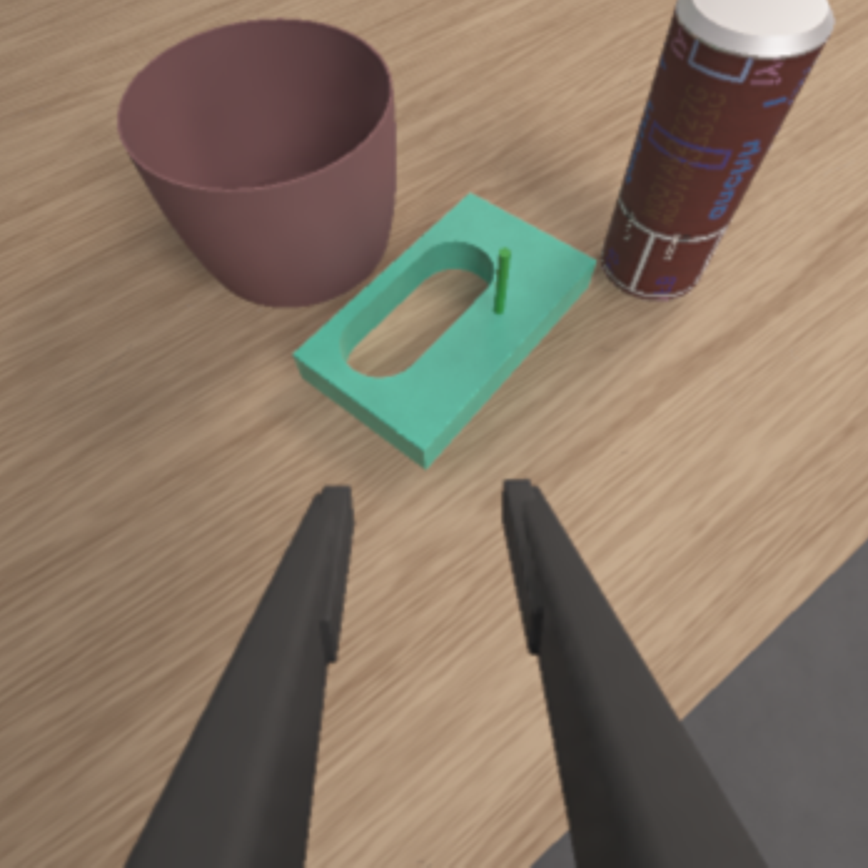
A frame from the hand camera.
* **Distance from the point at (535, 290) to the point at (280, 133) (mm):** 180
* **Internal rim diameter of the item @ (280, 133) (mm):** 120
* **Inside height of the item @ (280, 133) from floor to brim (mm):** 83
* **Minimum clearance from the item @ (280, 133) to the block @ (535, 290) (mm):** 13
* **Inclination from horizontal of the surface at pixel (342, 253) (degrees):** 83
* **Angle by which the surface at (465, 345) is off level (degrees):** 0
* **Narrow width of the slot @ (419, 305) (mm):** 40
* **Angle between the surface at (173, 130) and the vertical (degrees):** 4
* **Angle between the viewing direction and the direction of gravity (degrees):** 27
